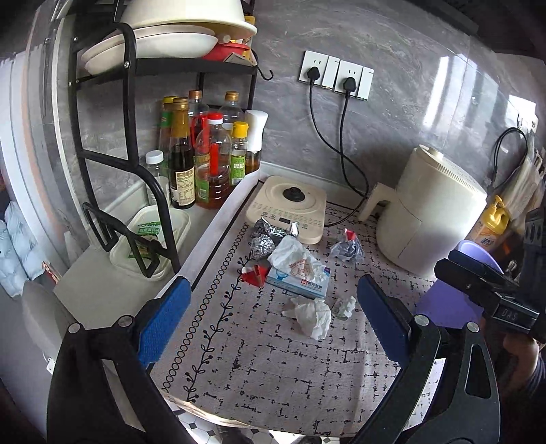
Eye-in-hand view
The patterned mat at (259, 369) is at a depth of 23cm.
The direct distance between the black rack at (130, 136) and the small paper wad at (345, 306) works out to 38cm.
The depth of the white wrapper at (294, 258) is 36cm.
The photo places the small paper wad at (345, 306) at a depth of 31cm.
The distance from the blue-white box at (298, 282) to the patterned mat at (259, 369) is 16cm.
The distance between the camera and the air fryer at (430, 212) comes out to 33cm.
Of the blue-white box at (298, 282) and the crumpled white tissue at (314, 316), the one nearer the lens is the crumpled white tissue.
